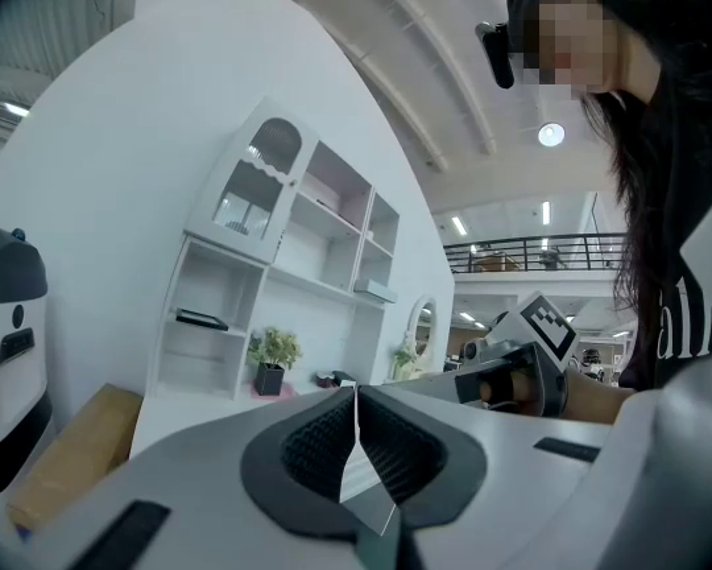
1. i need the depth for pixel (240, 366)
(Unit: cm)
Approximately 59.1cm
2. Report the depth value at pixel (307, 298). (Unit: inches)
Approximately 42.2in
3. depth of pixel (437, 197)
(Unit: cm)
Approximately 564.8cm
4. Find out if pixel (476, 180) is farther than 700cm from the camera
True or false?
False
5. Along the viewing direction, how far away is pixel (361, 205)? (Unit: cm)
Approximately 109.5cm
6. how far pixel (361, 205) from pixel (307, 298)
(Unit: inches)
Approximately 24.0in
